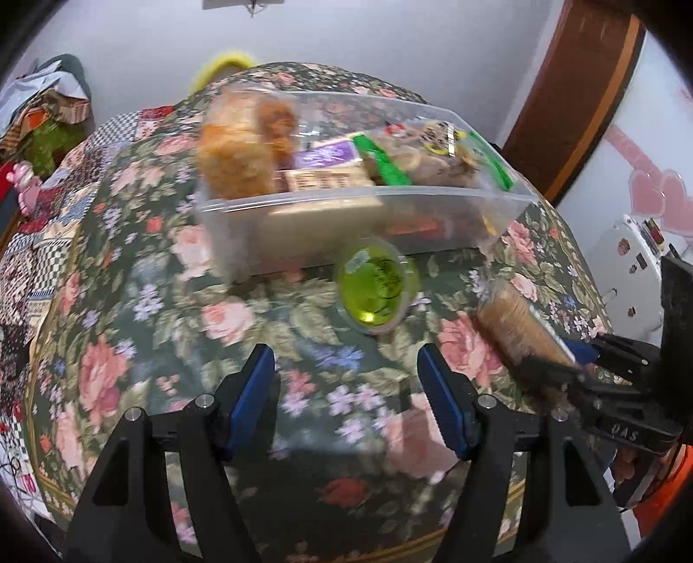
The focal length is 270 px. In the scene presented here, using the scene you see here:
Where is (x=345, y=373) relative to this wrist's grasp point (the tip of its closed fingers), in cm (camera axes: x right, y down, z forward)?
(-0.1, 1.8, 1.5)

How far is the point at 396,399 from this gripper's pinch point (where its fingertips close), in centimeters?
4.4

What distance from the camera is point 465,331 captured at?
175 mm

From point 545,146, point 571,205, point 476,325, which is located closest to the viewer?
point 476,325

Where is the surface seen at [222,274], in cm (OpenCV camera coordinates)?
(-8.3, -0.4, 16.3)

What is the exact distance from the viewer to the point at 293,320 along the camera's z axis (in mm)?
161

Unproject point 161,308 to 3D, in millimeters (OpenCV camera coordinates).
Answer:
(-122, 18, 143)

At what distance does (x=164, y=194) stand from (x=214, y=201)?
0.14m

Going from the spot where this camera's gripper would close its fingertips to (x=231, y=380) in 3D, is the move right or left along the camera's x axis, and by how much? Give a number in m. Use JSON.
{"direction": "left", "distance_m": 0.041}

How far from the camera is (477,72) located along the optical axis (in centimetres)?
126.5

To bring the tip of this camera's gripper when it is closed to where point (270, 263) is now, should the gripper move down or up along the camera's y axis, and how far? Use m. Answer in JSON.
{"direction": "up", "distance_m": 0.046}

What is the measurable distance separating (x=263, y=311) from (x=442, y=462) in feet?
0.46

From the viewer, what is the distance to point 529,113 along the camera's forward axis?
141.0cm

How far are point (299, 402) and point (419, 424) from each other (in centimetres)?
6.7

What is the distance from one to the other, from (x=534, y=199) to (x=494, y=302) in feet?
0.35

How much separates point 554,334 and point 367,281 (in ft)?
0.43

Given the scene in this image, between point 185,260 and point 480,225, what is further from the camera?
point 480,225

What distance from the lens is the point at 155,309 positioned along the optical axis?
0.14 metres

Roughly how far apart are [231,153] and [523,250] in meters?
0.29

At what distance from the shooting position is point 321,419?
127mm

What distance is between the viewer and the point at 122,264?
0.502 ft

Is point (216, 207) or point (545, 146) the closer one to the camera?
point (216, 207)

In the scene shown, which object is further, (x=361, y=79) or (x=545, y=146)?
(x=545, y=146)

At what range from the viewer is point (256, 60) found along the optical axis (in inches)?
37.98

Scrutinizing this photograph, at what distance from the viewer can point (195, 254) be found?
0.571 ft

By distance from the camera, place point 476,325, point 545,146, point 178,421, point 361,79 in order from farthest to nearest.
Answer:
1. point 545,146
2. point 361,79
3. point 476,325
4. point 178,421

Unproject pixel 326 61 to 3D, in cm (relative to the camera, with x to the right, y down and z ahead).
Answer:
(-11.8, -119.3, 109.0)
